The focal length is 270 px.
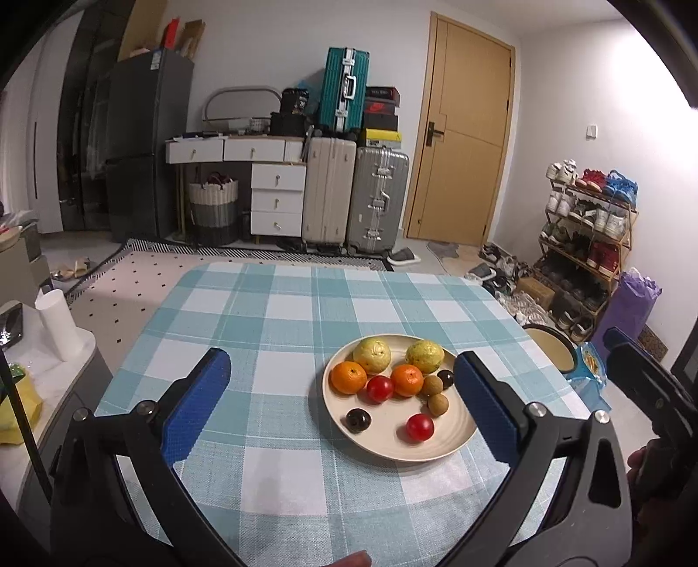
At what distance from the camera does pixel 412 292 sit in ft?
1.793

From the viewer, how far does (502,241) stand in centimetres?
227.9

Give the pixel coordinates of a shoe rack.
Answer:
(584, 235)

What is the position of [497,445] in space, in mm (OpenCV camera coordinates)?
(50, 56, 63)

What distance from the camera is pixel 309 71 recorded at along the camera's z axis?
5.328 ft

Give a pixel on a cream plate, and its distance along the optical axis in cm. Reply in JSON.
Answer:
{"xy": [388, 453], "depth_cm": 22.2}

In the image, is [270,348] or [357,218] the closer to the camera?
[270,348]

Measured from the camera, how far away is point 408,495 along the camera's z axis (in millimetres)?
184

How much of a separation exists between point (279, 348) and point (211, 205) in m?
1.509

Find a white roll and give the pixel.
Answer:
[56, 325]

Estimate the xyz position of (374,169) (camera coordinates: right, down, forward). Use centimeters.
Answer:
(19.8, -64.3, 158.0)

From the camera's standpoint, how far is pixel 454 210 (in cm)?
229.4

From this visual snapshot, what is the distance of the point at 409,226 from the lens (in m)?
2.330

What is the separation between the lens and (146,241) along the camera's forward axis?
1.558m

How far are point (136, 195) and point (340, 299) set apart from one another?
1814mm

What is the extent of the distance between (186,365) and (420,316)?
389 millimetres

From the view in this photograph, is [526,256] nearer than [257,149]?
No

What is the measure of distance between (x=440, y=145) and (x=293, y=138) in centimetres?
127.3

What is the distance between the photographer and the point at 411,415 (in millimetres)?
272

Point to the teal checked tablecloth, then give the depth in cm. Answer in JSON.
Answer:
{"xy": [279, 314], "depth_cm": 42.8}

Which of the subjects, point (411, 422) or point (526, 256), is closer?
point (411, 422)
